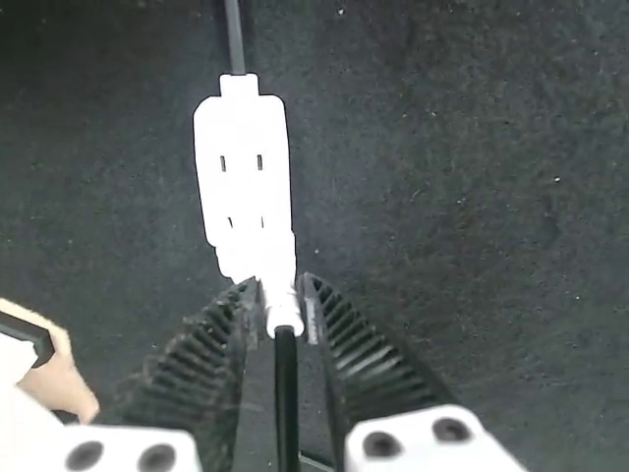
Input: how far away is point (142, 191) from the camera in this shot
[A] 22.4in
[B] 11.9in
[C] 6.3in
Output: C
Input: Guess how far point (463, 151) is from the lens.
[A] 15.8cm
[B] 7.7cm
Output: A
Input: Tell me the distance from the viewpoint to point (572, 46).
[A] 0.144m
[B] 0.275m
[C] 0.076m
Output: A
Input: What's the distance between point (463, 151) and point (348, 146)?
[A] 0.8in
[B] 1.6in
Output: B
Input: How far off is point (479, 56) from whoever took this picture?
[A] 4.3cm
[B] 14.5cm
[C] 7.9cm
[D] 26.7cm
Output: B
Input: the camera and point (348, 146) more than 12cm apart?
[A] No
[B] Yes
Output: B
